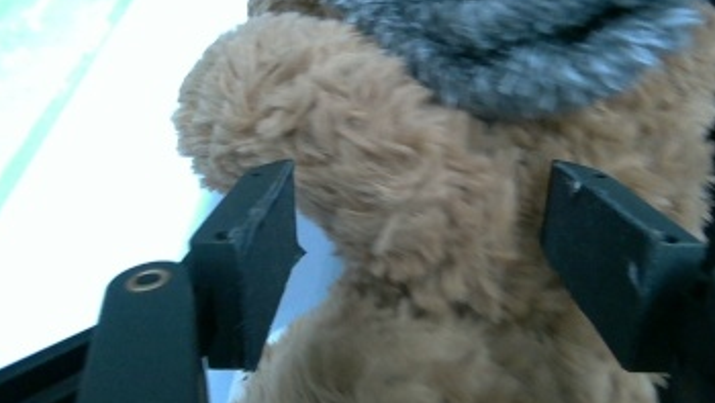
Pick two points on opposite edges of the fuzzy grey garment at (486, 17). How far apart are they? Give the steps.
Actual size ≈ 8.1 cm
Edges: (346, 17), (697, 17)
Size in the image = 697 - 346 = 351 px
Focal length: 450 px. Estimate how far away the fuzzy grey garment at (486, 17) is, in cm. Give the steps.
Depth = focal length × actual size / size in the image = 450 × 8.1 / 351 = 10.4 cm
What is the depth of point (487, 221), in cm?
9.2
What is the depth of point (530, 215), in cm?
9.7
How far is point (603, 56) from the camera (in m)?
0.093
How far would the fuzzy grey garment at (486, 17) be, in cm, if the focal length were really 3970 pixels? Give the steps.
Depth = focal length × actual size / size in the image = 3970 × 8.1 / 351 = 91.6 cm
